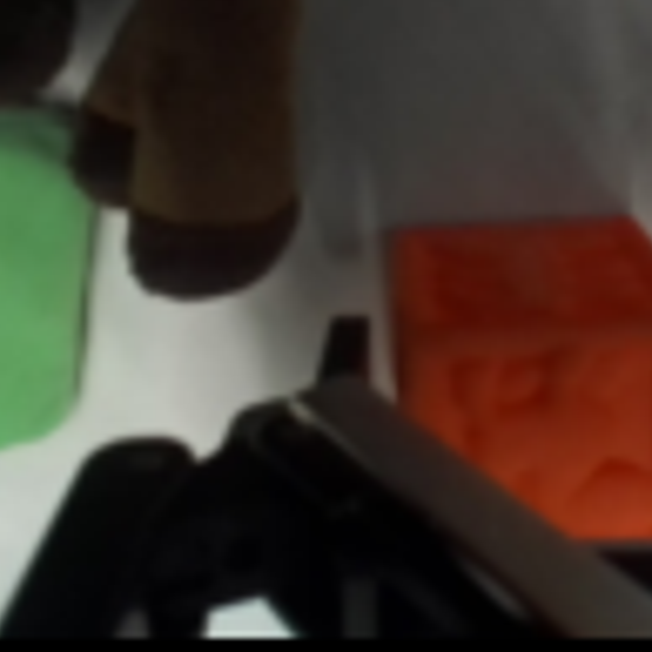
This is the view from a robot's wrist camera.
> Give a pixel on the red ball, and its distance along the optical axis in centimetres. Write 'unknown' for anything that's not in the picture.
unknown
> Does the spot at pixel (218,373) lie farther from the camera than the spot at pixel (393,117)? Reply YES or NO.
YES
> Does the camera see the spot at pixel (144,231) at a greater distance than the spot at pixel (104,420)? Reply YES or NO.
NO
